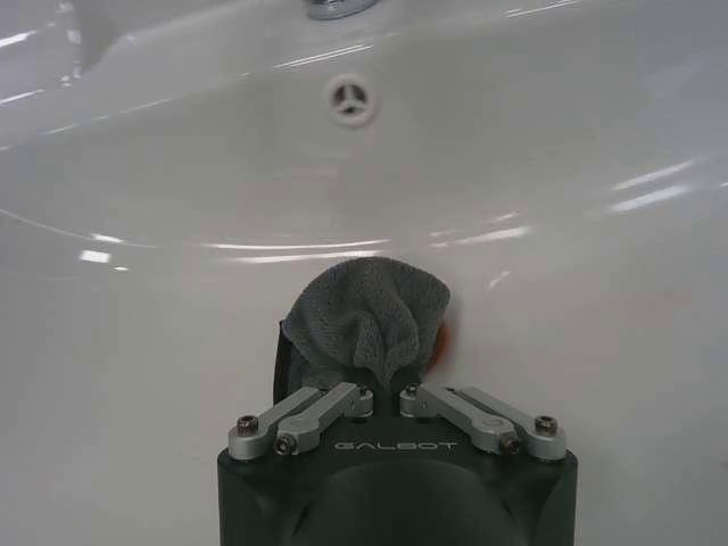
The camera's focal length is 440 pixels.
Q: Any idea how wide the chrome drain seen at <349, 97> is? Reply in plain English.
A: Best guess: 2.5 centimeters.
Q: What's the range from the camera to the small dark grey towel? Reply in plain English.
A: Around 19.4 centimeters.
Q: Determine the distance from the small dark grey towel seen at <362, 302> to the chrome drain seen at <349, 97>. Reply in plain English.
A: My estimate is 11.5 centimeters.
